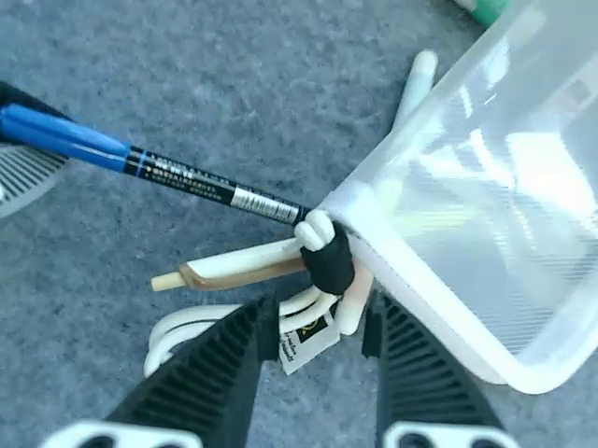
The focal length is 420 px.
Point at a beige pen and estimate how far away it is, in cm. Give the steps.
Location: (234, 271)
Edge pixels: (223, 254), (231, 288)
Apparent size = sqrt((231 - 223)^2 + (288 - 254)^2) = 35 px
Actual size: about 1.3 cm
Distance from the camera = focal length * actual size / apparent size = 420 * 1.3 / 35 = 15.6 cm
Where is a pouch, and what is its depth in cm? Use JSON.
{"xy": [486, 215], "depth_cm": 19.9}
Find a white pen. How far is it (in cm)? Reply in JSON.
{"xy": [416, 84], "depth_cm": 20.1}
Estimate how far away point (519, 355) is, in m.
0.188
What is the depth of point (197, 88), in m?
0.202
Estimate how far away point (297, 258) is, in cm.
16.0
